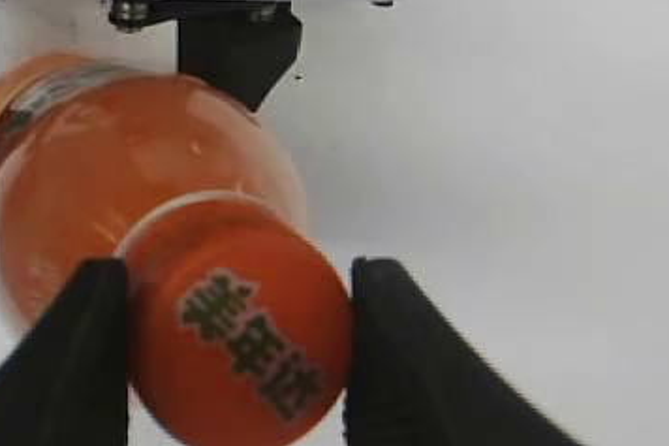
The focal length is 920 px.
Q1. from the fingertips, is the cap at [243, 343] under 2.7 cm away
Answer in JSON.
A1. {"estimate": true}

